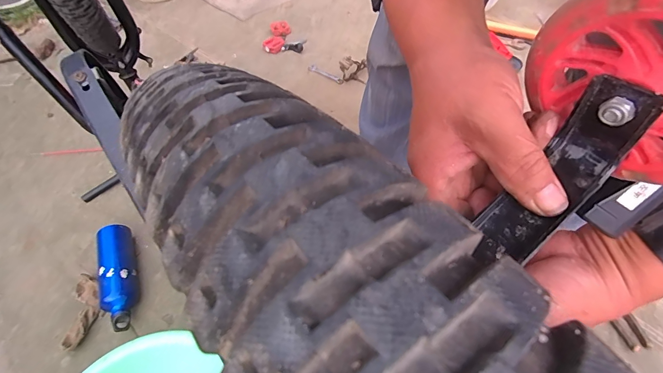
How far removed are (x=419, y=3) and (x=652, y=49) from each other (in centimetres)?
11.8

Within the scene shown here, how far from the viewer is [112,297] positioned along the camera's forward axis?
2.303ft

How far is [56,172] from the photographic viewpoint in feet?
3.322

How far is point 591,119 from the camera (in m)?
0.180

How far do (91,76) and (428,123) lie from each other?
0.301m

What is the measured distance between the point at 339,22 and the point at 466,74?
52.06 inches

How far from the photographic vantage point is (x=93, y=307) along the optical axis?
72.3cm

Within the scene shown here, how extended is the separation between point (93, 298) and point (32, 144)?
2.255 ft

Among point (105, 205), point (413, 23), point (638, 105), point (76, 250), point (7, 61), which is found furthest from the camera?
point (7, 61)

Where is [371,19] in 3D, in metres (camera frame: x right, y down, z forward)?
(0.157, -0.655, 1.337)

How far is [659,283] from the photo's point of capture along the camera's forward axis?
23.1 cm

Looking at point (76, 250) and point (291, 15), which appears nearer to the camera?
point (76, 250)

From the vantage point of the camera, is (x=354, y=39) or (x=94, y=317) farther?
(x=354, y=39)

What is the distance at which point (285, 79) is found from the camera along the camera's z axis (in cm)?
121.2

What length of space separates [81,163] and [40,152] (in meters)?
0.172

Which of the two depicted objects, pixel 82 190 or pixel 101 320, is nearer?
pixel 101 320

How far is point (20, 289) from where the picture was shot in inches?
31.06

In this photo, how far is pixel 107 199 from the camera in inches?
36.67

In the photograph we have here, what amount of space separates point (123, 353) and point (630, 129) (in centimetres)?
70.2

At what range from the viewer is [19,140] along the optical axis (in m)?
1.124

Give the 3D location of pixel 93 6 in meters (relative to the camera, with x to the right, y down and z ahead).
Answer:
(-0.354, -0.267, 0.506)

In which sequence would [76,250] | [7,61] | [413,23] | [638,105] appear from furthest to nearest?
[7,61], [76,250], [413,23], [638,105]

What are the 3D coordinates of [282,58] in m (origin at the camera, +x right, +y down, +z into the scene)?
(-0.183, -0.472, 1.260)
